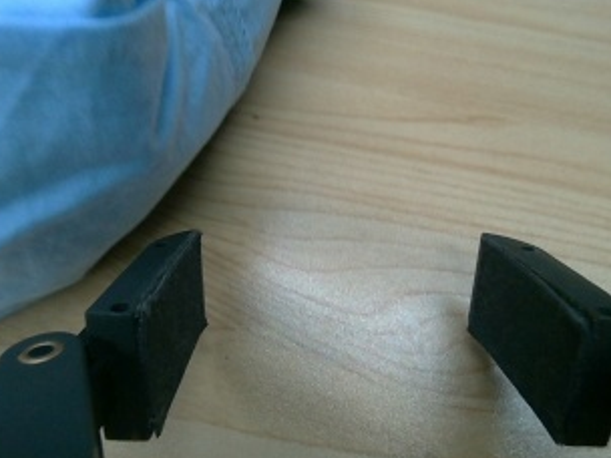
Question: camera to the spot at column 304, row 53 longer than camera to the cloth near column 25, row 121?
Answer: Yes.

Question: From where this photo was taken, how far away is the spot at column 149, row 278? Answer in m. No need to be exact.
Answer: Approximately 0.07 m.

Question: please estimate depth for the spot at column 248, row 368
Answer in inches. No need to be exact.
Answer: It's 4 in away.

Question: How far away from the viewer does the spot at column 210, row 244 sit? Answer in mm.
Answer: 125 mm from the camera.

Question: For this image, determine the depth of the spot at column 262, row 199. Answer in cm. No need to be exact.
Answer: 13 cm from the camera.

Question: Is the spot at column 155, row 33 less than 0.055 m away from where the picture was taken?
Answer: No.

